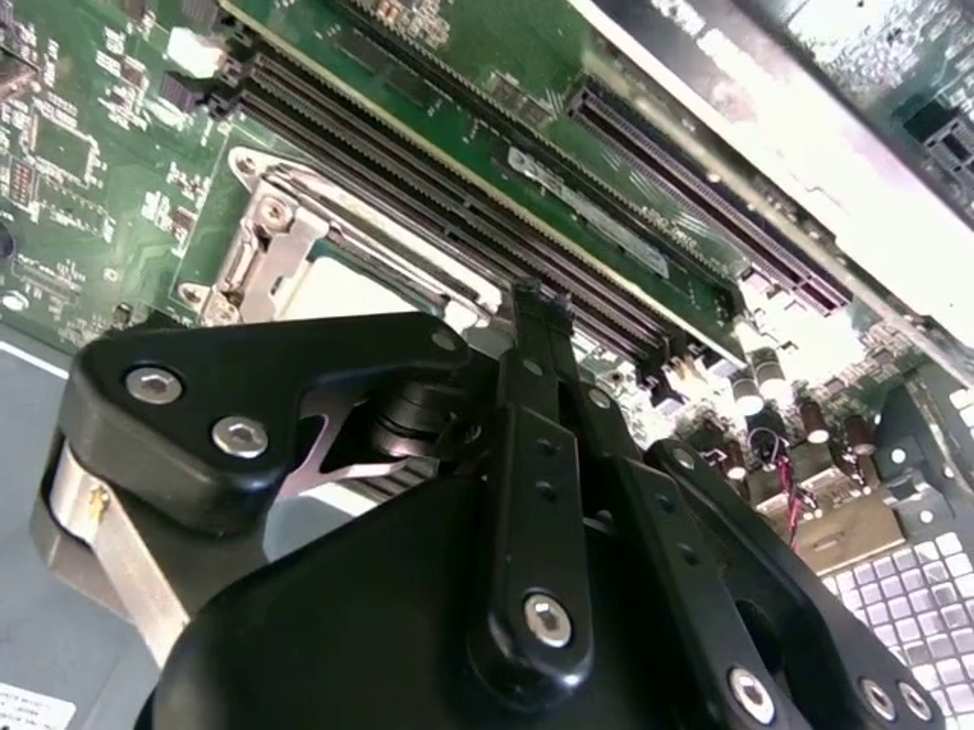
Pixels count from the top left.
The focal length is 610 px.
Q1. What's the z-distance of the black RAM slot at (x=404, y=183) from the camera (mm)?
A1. around 158 millimetres

